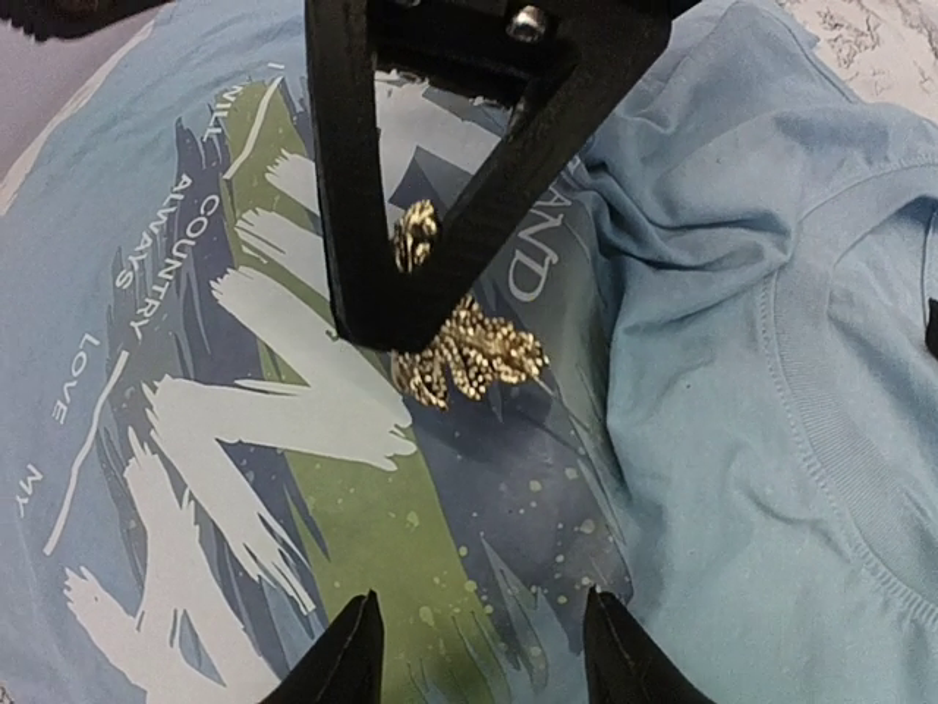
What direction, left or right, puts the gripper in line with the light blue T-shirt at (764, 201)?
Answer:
right
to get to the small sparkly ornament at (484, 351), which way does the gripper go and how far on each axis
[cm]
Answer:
right: 0.0 centimetres, up: 4.8 centimetres and forward: 2.7 centimetres
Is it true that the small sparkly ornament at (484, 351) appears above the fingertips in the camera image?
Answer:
yes
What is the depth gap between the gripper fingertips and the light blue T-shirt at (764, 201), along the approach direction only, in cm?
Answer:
8.4 centimetres
